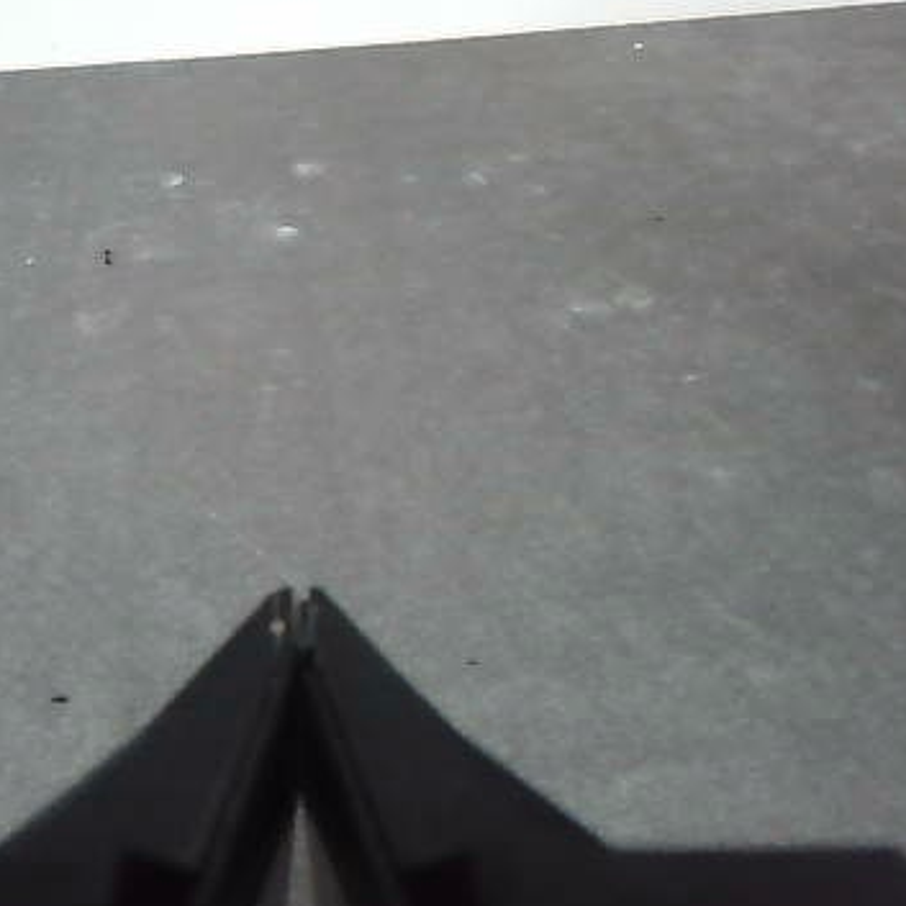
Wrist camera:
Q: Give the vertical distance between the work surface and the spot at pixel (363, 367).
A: 0.0 centimeters.
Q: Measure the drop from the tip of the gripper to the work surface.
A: 12.0 centimeters.
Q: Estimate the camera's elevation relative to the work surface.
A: 21.4 centimeters.
